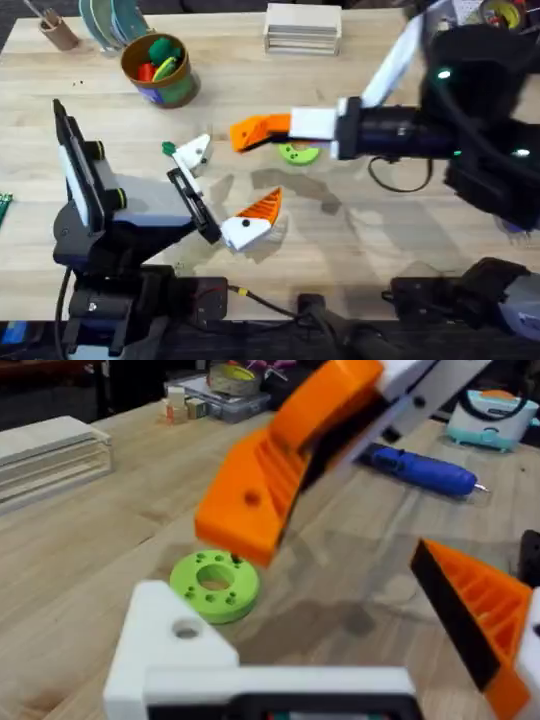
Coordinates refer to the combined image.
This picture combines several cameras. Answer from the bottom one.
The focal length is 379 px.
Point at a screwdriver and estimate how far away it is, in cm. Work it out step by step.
Position in the image: (424, 467)
Opposite edges: (416, 485), (424, 456)
Span in the image = √((424 − 416)² + (485 − 456)²) = 30 px
True span ≈ 4.6 cm
Depth = focal length × true span / span in the image = 379 × 4.6 / 30 = 58.1 cm
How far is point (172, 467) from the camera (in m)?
0.59
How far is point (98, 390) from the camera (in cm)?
267.8
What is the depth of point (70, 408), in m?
2.93
